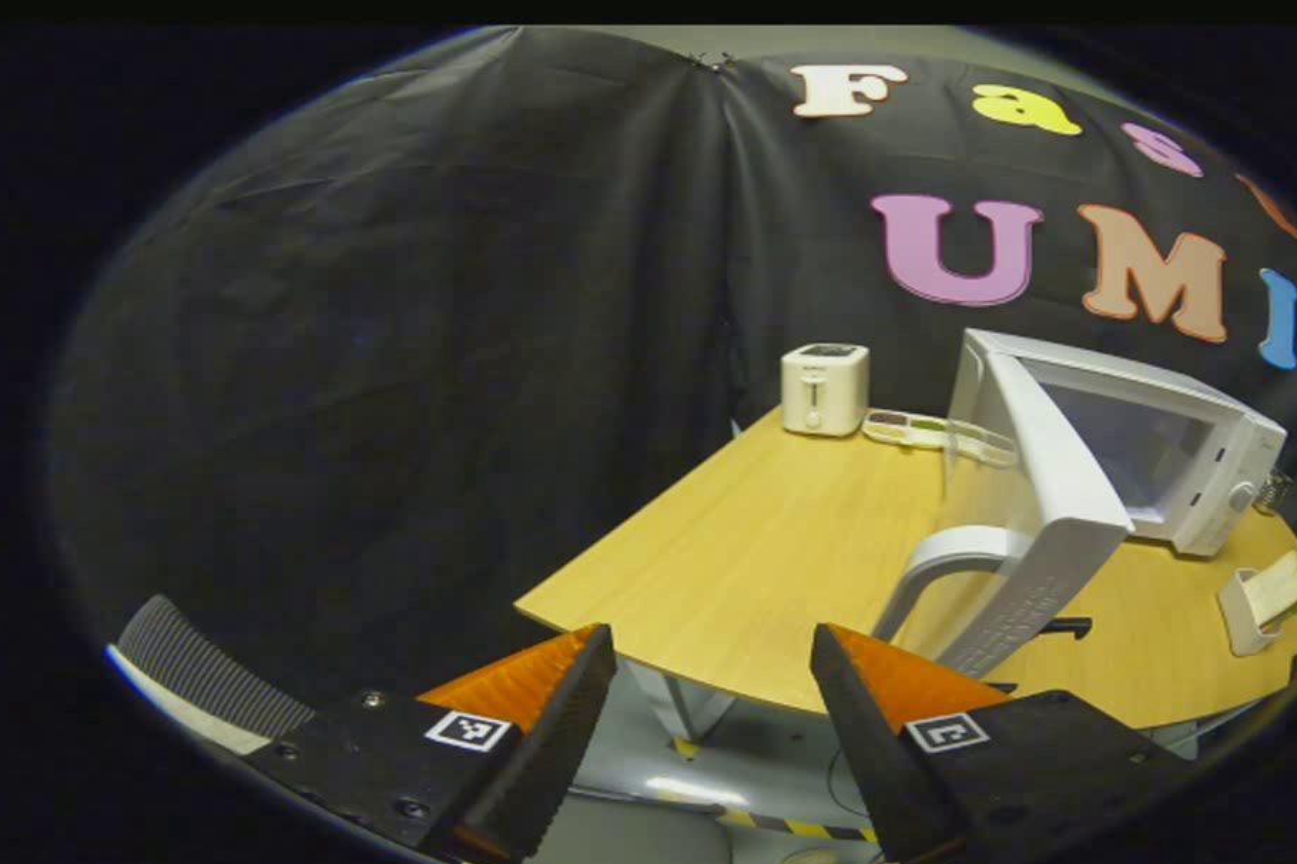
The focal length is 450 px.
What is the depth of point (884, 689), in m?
0.10
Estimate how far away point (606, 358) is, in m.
0.71
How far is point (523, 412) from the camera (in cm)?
61.8
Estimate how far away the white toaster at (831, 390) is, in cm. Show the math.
True size ≈ 15.0 cm
Edge pixels: (780, 389), (869, 392)
Size in the image = √((869 − 780)² + (392 − 389)²) = 89 px
Depth = focal length × true size / size in the image = 450 × 15.0 / 89 = 75.8 cm
